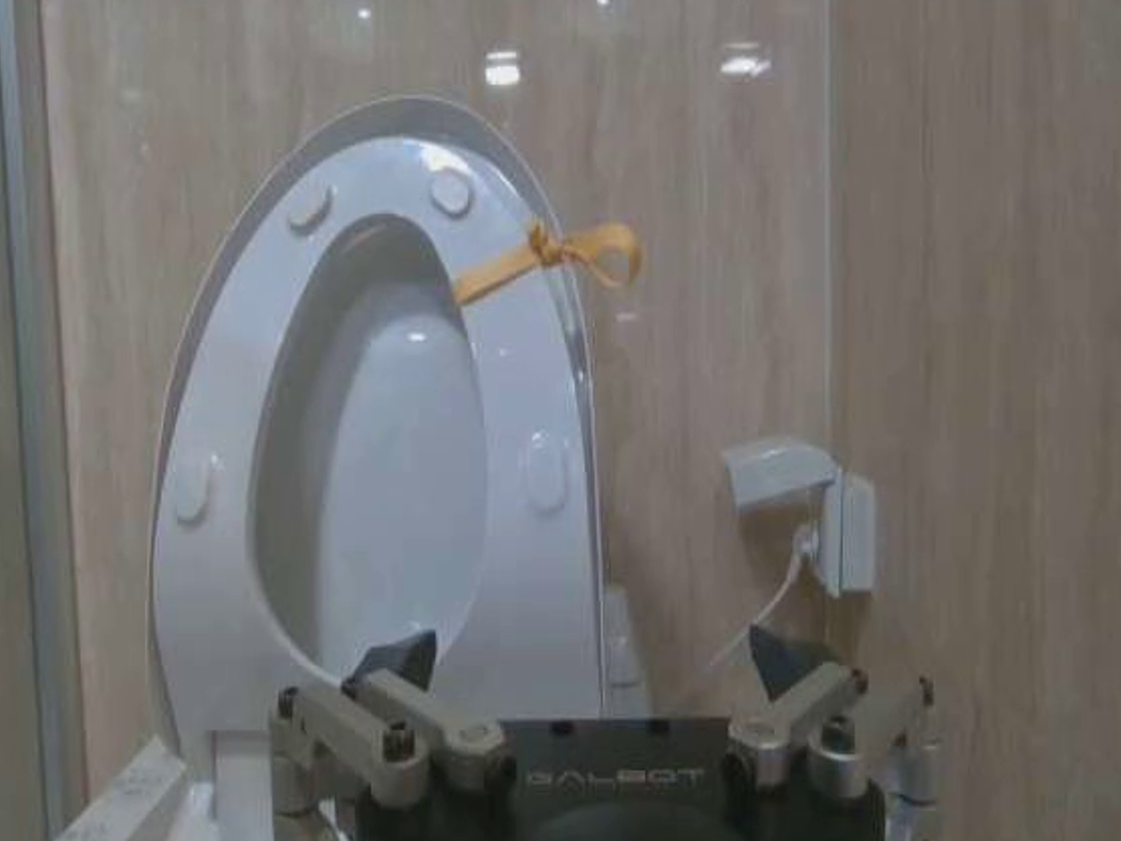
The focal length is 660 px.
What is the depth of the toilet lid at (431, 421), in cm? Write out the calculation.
True span: about 37.4 cm
Endpoints: (161, 436), (590, 413)
Apparent span = sqrt((590 - 161)^2 + (436 - 413)^2) = 430 px
Depth = focal length * true span / apparent span = 660 * 37.4 / 430 = 57.4 cm
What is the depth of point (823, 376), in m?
0.848
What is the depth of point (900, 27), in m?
0.621
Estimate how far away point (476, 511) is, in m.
0.593
